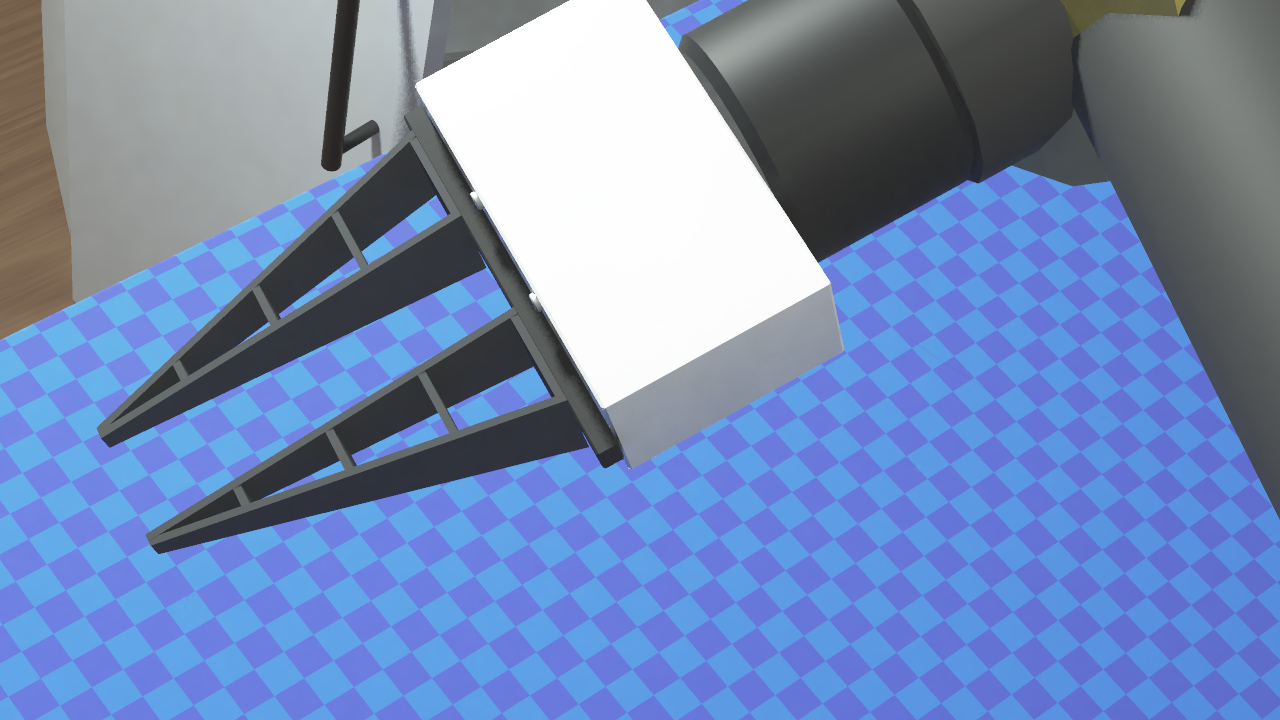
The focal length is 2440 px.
**Question:** Estimate the distance from the camera to the spot at (461, 466). [centimeters]
**Answer:** Close to 60.8 centimeters.

**Question:** Estimate how far from the lens the spot at (786, 198) is. [centimeters]
**Answer:** The camera is 59.9 centimeters from the spot at (786, 198).

**Question:** distance from camera to the spot at (1196, 133)? [centimeters]
**Answer:** Somewhere near 56.1 centimeters.

